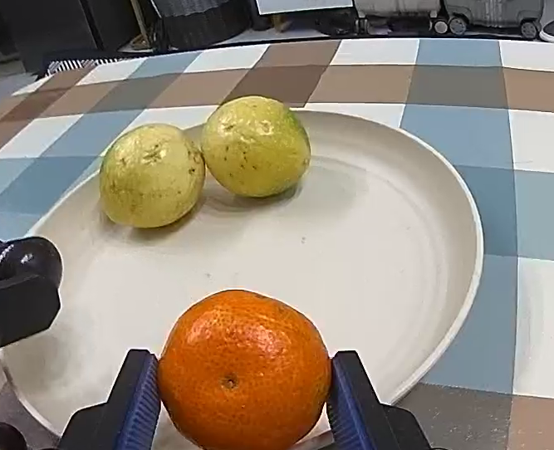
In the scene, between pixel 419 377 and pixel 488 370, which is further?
pixel 488 370

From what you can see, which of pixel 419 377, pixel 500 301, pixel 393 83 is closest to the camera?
pixel 419 377

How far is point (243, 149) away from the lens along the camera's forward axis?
22.1cm

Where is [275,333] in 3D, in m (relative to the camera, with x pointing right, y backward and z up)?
(0.000, -0.110, -0.024)

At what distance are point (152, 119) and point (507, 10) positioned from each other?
146.0 cm

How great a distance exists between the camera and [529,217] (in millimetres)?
210

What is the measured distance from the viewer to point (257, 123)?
0.22 m

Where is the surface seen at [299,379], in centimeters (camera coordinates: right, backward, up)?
(0.5, -10.7, -3.4)

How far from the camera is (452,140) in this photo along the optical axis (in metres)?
0.27

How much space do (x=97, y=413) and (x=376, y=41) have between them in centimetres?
37.6

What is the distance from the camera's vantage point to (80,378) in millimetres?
182

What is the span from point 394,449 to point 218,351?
0.04 meters

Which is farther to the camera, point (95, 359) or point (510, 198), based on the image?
point (510, 198)

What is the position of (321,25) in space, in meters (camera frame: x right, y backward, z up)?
(0.167, -1.720, 0.712)

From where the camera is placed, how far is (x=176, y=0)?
172.8cm

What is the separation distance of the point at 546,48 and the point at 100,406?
0.39 metres

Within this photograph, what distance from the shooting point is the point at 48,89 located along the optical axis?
486mm

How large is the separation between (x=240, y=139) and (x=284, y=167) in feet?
0.08

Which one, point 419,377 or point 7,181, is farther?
point 7,181

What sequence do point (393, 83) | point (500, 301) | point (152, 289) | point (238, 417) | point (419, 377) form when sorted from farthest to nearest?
point (393, 83), point (152, 289), point (500, 301), point (419, 377), point (238, 417)

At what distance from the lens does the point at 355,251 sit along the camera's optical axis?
209 mm

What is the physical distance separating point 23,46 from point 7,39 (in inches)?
7.47

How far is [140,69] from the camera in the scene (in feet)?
1.50
